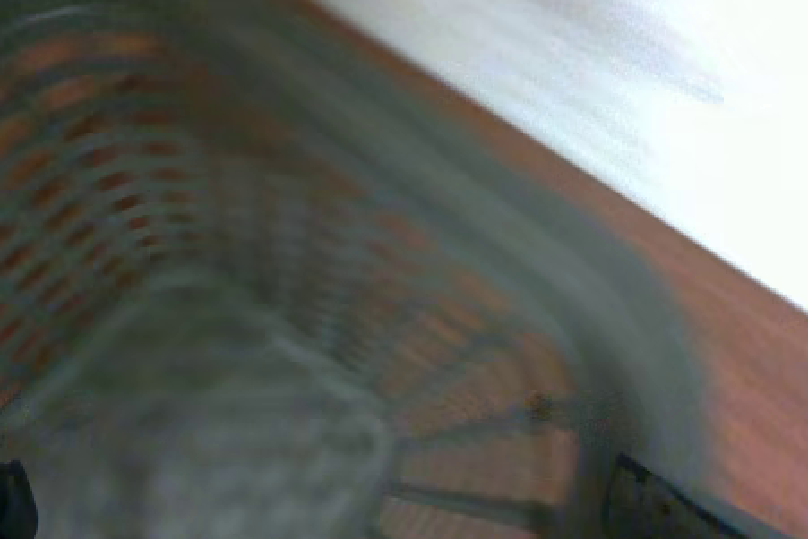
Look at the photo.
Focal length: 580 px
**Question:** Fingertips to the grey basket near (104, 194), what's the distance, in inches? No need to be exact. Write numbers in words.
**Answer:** Ten inches

